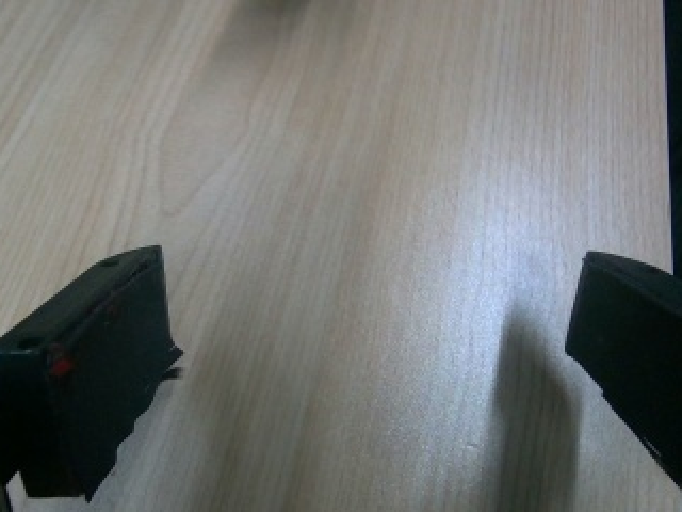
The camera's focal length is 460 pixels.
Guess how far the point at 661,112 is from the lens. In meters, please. 0.136 m.
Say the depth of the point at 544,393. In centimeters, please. 10.6 cm.
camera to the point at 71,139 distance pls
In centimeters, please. 13.1 cm.
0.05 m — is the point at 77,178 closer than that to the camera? No.
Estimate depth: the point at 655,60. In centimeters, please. 14.3 cm.
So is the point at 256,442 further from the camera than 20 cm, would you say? No.
